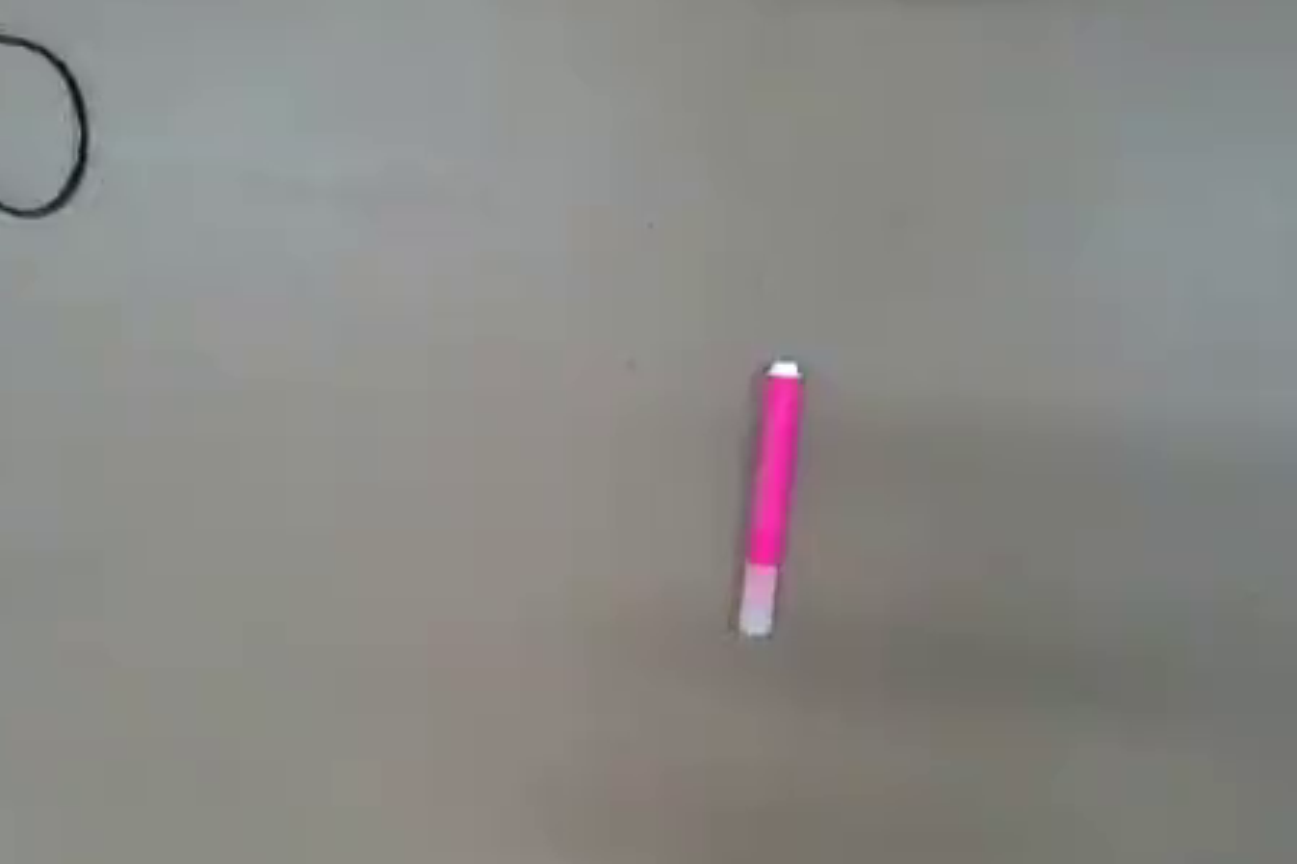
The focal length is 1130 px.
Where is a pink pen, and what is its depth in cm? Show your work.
Location: (766, 498)
Edge pixels: (754, 638), (785, 362)
Size in pixels = √((785 - 754)² + (638 - 362)²) = 278 px
Actual size ≈ 13.4 cm
Distance = focal length · actual size / size in pixels = 1130 · 13.4 / 278 = 54.5 cm
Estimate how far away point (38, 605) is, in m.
0.572
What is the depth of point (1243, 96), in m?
0.495
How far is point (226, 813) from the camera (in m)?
0.600
